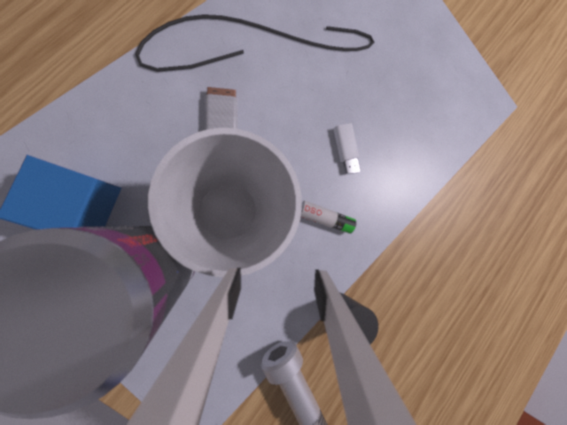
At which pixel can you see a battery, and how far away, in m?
[328, 217], 0.216 m

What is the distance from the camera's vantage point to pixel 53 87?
189mm

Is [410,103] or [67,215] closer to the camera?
[67,215]

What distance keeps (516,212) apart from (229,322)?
318mm

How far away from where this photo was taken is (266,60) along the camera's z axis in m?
0.225

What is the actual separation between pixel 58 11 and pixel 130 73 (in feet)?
0.215

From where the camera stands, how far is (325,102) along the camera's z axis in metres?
0.235

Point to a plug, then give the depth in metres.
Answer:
(221, 108), 0.205 metres

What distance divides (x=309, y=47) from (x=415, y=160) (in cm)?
14.7

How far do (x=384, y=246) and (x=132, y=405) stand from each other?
0.794 ft

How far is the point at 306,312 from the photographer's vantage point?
8.76 inches

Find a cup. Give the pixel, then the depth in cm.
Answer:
(224, 202), 20.8 cm

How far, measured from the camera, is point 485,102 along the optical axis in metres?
0.276

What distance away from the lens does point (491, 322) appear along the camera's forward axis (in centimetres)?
26.5

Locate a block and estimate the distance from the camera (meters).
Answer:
(57, 197), 0.152 meters

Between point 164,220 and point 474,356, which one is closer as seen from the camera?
point 164,220

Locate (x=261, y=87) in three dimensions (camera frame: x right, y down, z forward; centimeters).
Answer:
(-1.9, -10.9, 22.3)

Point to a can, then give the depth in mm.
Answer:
(79,312), 71 mm

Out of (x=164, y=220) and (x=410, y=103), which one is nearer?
(x=164, y=220)

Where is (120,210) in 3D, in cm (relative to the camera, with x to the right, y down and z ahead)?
(-12.4, -0.2, 19.5)

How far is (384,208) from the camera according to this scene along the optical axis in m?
0.244

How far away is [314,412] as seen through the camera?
0.196 meters

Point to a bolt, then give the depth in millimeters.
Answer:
[291,382], 192 millimeters
